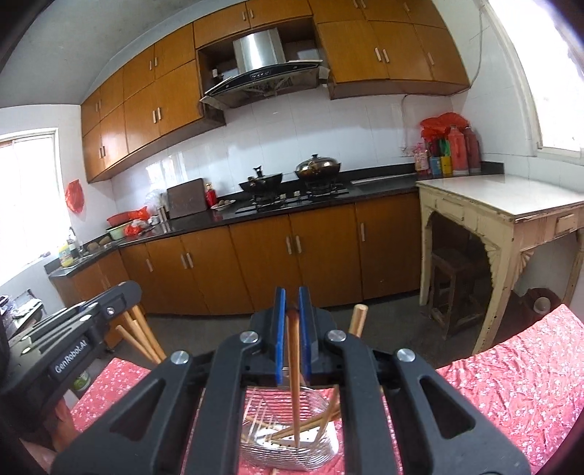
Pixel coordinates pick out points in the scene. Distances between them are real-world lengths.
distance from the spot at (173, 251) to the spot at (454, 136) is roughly 7.0 ft
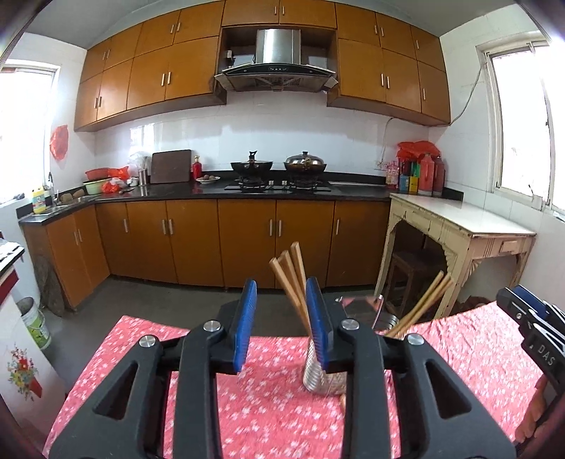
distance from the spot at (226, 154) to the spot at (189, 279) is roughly 3.5 ft
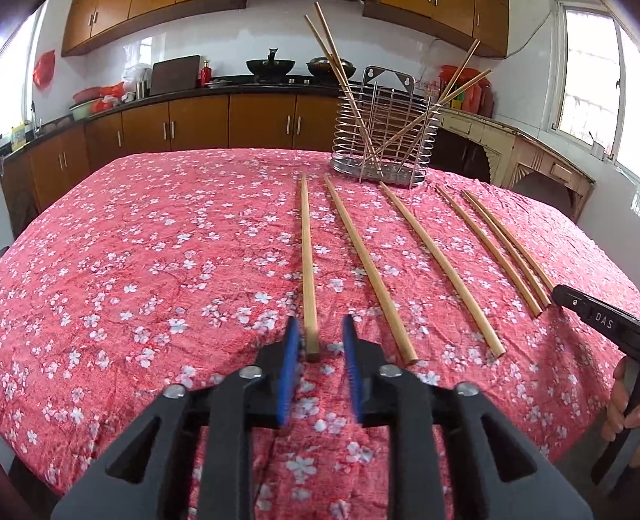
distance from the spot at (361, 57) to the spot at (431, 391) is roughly 6.8 ft
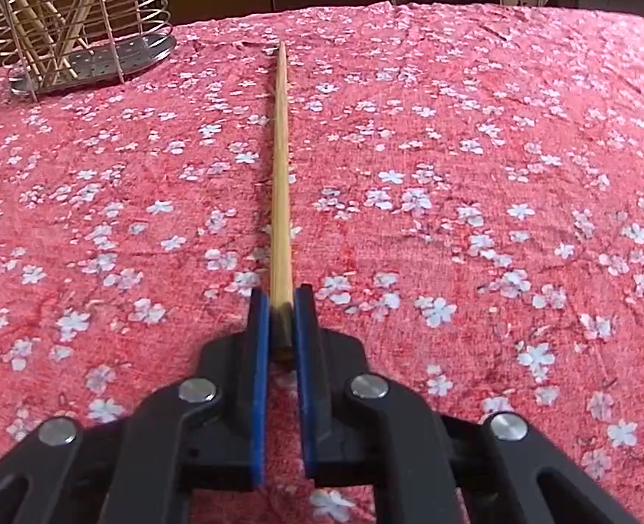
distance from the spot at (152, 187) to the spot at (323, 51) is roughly 0.6 ft
